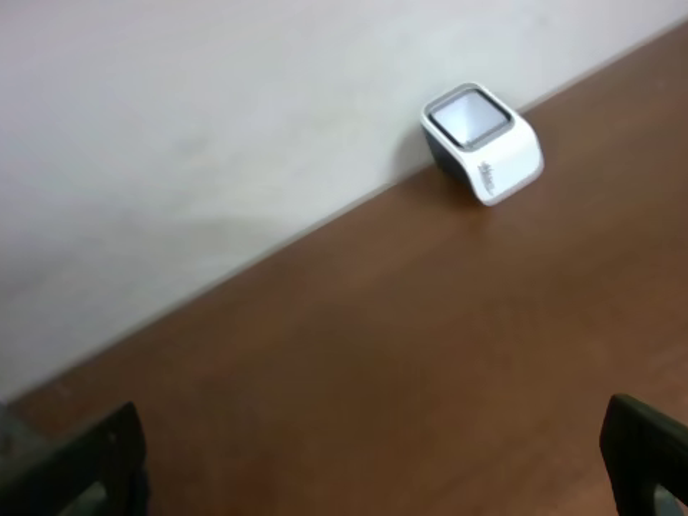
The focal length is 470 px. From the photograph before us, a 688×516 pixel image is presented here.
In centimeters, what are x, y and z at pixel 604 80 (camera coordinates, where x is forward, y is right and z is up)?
(60.6, 35.4, 24.1)

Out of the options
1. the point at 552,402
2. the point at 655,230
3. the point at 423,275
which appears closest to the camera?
the point at 552,402

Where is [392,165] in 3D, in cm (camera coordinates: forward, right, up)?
(62.8, 6.6, 12.5)

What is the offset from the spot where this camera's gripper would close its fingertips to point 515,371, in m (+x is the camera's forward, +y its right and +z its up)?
(0.278, 0.135, -0.060)

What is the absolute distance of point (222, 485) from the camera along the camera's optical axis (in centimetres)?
41.5

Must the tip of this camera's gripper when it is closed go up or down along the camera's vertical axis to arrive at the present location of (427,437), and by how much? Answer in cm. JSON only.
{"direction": "down", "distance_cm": 10.9}

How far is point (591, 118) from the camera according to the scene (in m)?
0.56

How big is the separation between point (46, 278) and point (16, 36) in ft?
0.89

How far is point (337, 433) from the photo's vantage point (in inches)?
15.78

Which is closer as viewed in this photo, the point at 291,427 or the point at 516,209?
the point at 291,427

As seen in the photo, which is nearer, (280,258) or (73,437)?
(73,437)

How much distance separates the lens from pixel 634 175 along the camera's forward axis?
466 mm

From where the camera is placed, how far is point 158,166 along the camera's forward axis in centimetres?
54.8

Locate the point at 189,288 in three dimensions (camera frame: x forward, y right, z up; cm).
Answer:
(64.7, -20.8, -4.2)

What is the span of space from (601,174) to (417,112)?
23.6cm

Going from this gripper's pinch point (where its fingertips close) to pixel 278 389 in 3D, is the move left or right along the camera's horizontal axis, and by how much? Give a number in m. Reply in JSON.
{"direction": "left", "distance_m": 0.069}

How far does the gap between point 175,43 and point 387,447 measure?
1.455 ft

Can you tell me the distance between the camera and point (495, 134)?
1.662ft

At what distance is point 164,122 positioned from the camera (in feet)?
1.72

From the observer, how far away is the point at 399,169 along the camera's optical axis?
63.5cm

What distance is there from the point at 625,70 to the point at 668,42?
8.1 centimetres

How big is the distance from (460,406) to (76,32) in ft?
1.63

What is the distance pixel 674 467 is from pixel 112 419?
3.80 inches

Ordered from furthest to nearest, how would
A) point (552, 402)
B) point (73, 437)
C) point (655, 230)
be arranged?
point (655, 230) > point (552, 402) > point (73, 437)

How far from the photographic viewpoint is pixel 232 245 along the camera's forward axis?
62.9 centimetres

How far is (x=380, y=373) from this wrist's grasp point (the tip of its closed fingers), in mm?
340

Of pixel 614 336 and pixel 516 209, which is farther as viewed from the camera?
pixel 516 209
